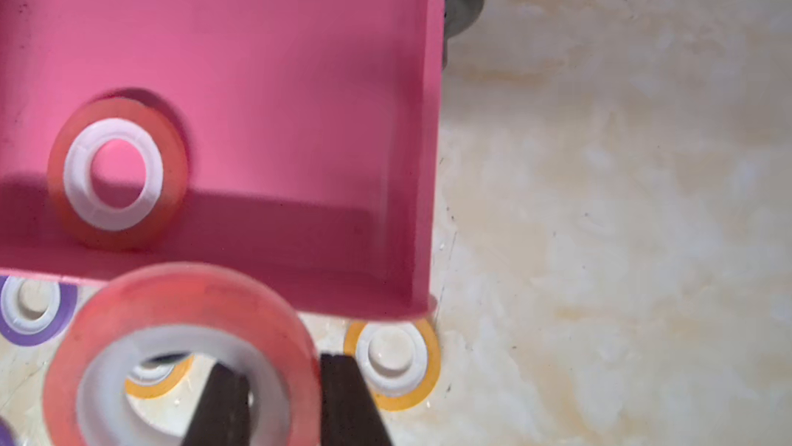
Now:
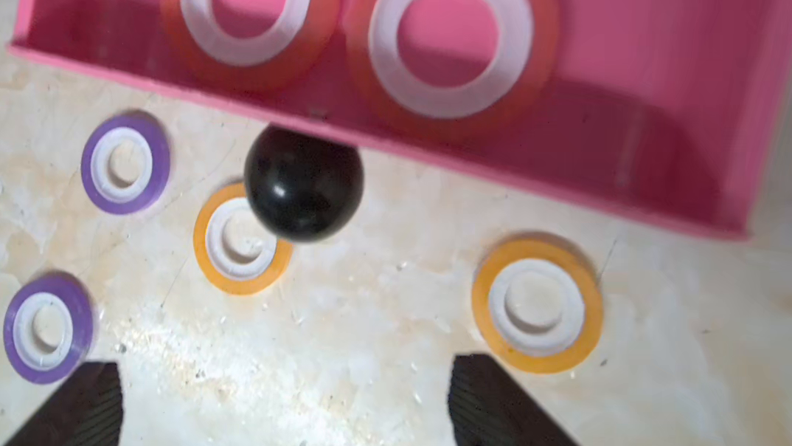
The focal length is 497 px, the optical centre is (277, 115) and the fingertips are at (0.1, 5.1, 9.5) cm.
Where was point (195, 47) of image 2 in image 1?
[80, 220]
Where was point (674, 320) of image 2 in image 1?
[492, 342]
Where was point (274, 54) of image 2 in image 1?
[143, 218]
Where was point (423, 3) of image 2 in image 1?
[243, 165]
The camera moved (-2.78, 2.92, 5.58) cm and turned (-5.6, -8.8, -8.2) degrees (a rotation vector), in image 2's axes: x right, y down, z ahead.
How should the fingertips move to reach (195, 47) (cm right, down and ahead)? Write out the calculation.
In image 1: (80, 220)
Lens distortion: small, but non-square pixels can throw off triangulation
Depth by eye: about 15.5 cm
Right of the camera = (x - centre x) * depth / focal length = (195 - 277) * 15.5 / 497 = -2.6 cm
Down from the camera = (y - centre y) * depth / focal length = (47 - 115) * 15.5 / 497 = -2.1 cm
From the fingertips = (right, down, depth) - fingertips = (-2.6, -2.1, 15.5) - (0.1, 5.1, 9.5) = (-2.7, -7.2, 6.0) cm
Between the fingers? no
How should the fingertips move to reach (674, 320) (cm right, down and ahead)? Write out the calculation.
In image 1: (492, 342)
Lens distortion: small
Corrected for the turn = (492, 342) rotated by (5.6, 8.8, 8.2) degrees = (544, 335)
Shift in x = 544 - 674 = -130 px
Pixels from centre = 544 - 277 = 267 px
Depth = (focal length * move right - pixels from centre * move ahead) / shift = (497 * (-2.78) - 267 * 5.58) / (-130) = (-1381.66 - 1489.86) / (-130) = -2871.52 / (-130) = 22.1 cm
Right of the camera: about 17.7 cm
Down from the camera: about 8.5 cm
From the fingertips = (right, down, depth) - fingertips = (17.7, 8.5, 22.1) - (0.1, 5.1, 9.5) = (17.6, 3.4, 12.6) cm
Between the fingers? no
